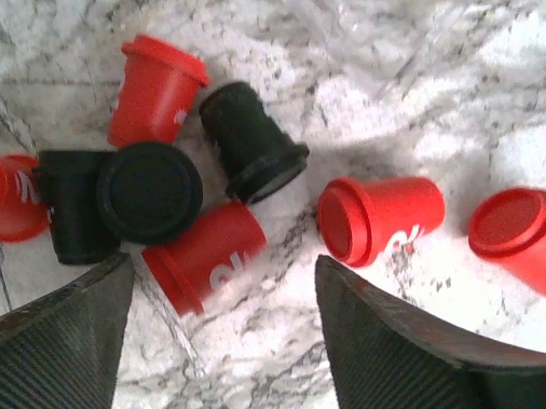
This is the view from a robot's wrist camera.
Q: From the camera's view, to catch the black pod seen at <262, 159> before it topples sideways into the red coffee capsule seen at <519, 232>, put the support on its left or right side?
[A] right
[B] left
A: [A] right
Q: To make space for a caption beside the red coffee capsule seen at <519, 232>, away from the black pod, should the image be padded on the left or right edge?
[A] left
[B] right
A: [B] right
